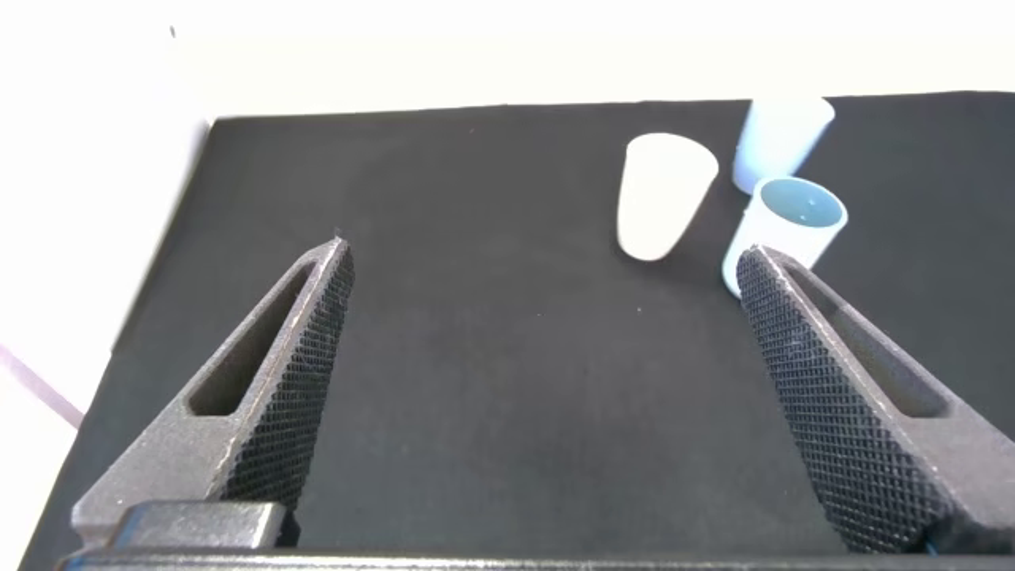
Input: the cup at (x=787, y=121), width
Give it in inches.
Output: 2.9 inches
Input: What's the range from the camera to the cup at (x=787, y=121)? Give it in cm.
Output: 50.5 centimeters
